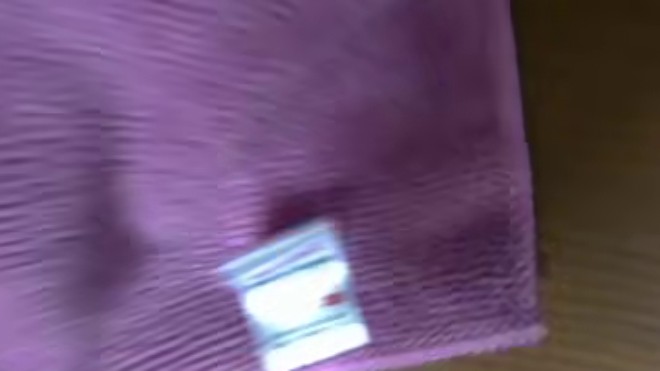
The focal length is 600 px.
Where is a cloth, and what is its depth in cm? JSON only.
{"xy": [97, 74], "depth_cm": 11.1}
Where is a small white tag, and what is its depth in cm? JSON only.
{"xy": [287, 278], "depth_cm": 12.0}
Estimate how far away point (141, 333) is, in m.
0.126
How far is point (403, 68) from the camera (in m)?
0.111
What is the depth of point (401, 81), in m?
0.111
